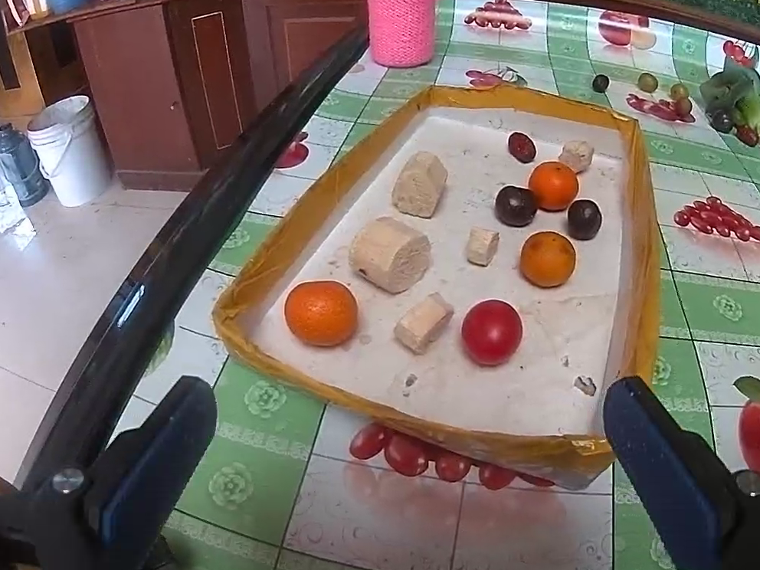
Query: If the yellow-rimmed tray at (643, 253) were slid sideways to the nearer side edge of the photo, which edge would it reach, right or left?
Result: Right
Query: To push the yellow-rimmed tray at (643, 253) off the farther of the photo's left and right edges, which side of it do I poke, right or left?
Result: Right
Query: When a scanner sweeps this picture from top to bottom, does it reach the jar later than the red tomato at (493, 331)?
Result: No
